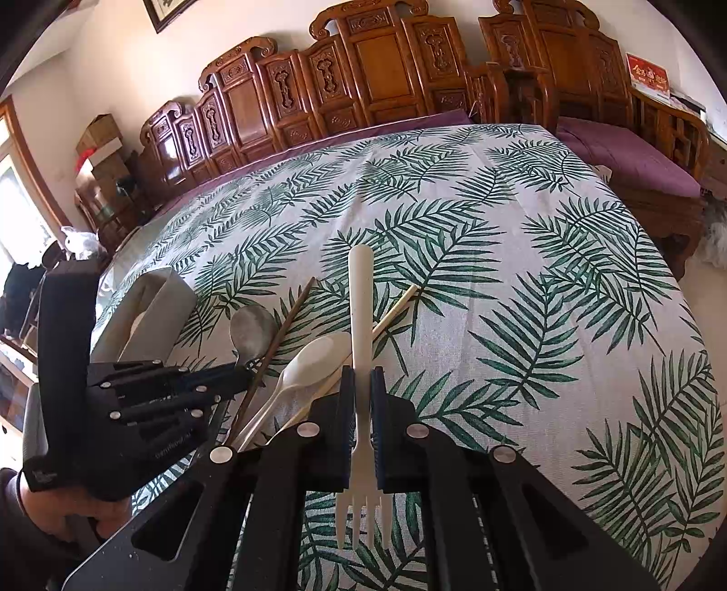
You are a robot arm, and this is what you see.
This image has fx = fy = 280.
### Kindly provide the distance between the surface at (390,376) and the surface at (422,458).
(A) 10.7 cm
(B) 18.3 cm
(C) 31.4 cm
A

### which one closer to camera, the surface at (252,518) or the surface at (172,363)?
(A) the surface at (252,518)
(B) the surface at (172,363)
A

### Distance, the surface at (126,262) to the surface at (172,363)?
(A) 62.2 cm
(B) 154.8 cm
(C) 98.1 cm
A

